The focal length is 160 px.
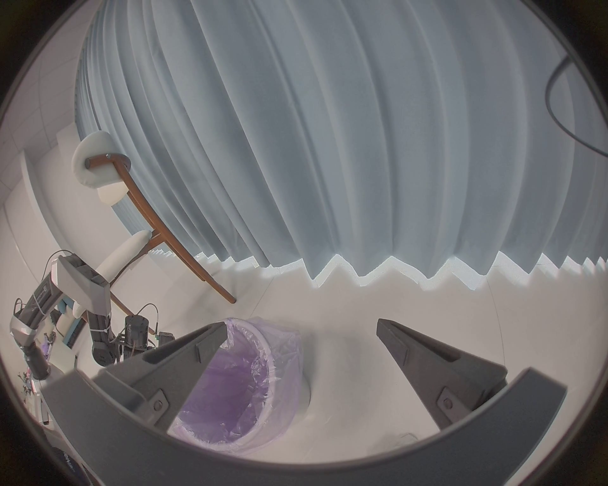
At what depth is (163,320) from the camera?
69.6 centimetres

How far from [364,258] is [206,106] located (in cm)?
64.7

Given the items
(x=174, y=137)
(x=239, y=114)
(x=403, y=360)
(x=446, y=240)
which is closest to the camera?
(x=403, y=360)

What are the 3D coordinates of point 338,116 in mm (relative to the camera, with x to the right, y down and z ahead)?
(65, -236, 257)

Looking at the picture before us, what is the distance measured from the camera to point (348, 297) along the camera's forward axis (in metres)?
0.497

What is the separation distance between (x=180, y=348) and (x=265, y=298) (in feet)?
1.940

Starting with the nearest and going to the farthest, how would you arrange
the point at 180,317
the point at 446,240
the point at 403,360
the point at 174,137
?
the point at 403,360 < the point at 446,240 < the point at 174,137 < the point at 180,317

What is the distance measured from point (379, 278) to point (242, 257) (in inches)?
25.32

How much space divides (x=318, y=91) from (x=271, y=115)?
0.136 m

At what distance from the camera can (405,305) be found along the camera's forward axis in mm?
404

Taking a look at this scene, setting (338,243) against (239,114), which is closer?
(239,114)

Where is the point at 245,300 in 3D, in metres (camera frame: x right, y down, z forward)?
(-0.237, 0.234, 0.634)

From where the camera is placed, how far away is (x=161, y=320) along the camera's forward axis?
2.309 ft

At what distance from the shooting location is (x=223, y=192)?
1.649 ft

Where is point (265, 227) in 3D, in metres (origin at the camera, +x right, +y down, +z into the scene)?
(-0.138, -0.055, 0.584)

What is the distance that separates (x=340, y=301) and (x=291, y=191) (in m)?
0.360

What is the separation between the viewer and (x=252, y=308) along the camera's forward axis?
0.592 metres

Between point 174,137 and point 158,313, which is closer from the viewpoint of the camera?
point 174,137

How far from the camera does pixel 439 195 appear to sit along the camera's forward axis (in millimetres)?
278

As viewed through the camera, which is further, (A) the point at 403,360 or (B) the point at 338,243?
(B) the point at 338,243

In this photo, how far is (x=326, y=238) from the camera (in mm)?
556

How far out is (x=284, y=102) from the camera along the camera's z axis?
0.334 m

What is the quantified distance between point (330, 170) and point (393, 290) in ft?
1.282
